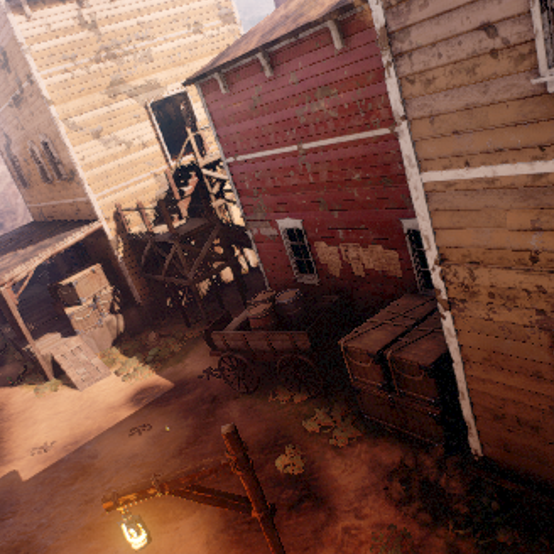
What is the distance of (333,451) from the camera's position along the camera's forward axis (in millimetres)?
10005

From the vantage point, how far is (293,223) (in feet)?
43.4

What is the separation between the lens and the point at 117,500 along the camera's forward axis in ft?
18.3

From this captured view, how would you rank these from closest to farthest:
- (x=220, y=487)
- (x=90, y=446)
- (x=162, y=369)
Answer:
(x=220, y=487) < (x=90, y=446) < (x=162, y=369)

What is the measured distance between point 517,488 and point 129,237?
47.8 feet

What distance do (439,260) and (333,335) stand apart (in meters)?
6.25

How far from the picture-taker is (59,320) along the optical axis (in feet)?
67.4

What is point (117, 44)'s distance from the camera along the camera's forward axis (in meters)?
18.1

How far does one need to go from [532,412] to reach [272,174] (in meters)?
8.41

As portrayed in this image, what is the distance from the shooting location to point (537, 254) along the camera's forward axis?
5327mm

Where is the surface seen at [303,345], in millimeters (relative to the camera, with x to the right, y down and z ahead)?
(531, 1481, 11506)

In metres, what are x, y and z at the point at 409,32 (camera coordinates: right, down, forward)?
(1.24, -2.30, 5.33)

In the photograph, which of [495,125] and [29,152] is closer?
[495,125]

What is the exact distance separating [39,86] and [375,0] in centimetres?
1441

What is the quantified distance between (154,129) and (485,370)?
15.6 meters

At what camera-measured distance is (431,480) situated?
27.1ft

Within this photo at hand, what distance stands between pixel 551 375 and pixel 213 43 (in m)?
18.1

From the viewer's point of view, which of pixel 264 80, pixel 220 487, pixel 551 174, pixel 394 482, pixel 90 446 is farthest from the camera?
pixel 90 446

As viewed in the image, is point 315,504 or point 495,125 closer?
point 495,125

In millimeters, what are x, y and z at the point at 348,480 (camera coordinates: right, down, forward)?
(1212, 3508, 9180)

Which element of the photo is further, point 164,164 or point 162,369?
point 164,164

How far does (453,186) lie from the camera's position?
5.70 metres

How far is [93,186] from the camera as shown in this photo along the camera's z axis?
58.9 feet
